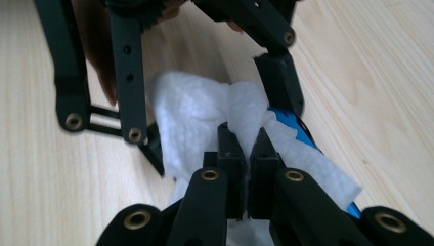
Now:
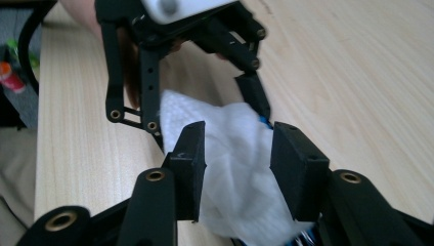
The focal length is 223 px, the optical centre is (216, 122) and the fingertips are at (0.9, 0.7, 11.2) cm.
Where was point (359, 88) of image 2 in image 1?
[413, 71]
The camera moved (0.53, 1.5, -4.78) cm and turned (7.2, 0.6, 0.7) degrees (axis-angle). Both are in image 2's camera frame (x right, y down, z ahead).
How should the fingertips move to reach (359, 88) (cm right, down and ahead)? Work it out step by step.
In image 1: (413, 71)
Lens distortion: small
Without the rotation = (413, 71) rotated by (-7.2, -0.6, -0.7) degrees = (404, 98)
Disparity in x = 404 − 359 = 45 px
Pixels from centre = 404 − 216 = 188 px
Depth = (focal length × move right − pixels from centre × move ahead) ÷ disparity = (223 × 0.53 − 188 × (-4.78)) ÷ 45 = (118.19 − (-898.64)) ÷ 45 = 1016.83 ÷ 45 = 22.6 cm
Right of the camera = (x − centre x) × depth ÷ focal length = (359 − 216) × 22.6 ÷ 223 = 14.5 cm
Down from the camera = (y − centre y) × depth ÷ focal length = (88 − 122) × 22.6 ÷ 223 = -3.4 cm
From the fingertips = (right, down, depth) − fingertips = (14.5, -3.4, 22.6) − (0.9, 0.7, 11.2) = (13.6, -4.1, 11.4) cm
Would closing now pinch that exact spot? no
